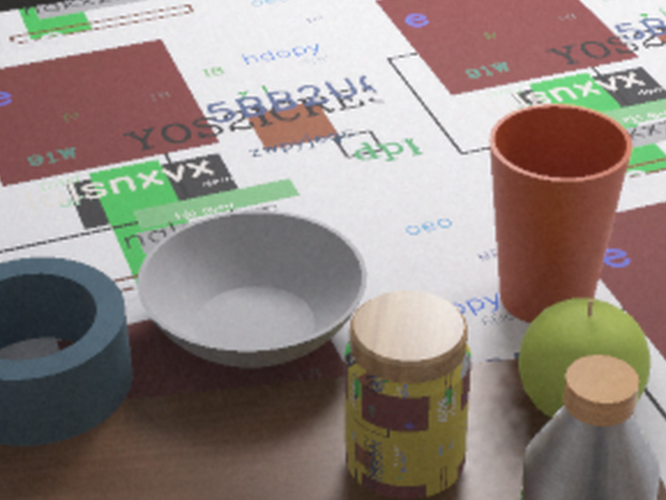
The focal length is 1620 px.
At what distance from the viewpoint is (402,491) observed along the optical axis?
833 mm

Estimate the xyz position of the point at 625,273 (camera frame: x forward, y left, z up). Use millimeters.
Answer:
(1001, -181, -14)

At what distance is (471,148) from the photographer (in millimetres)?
1114

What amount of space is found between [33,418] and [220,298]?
0.157 m

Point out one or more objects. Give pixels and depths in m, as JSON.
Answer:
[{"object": "cup", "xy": [554, 213], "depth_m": 0.899}, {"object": "bowl", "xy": [252, 286], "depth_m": 0.985}, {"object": "jar", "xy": [406, 395], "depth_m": 0.794}]

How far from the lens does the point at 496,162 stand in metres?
0.906

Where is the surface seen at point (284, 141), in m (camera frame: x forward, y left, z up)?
(1.123, 0.034, 0.075)

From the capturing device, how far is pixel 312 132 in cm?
113.2

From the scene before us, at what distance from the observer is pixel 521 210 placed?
2.978ft

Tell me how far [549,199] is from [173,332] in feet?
0.724

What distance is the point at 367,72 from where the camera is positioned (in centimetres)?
119.7

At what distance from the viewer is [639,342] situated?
86.0 cm

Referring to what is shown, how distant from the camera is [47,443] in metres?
0.879
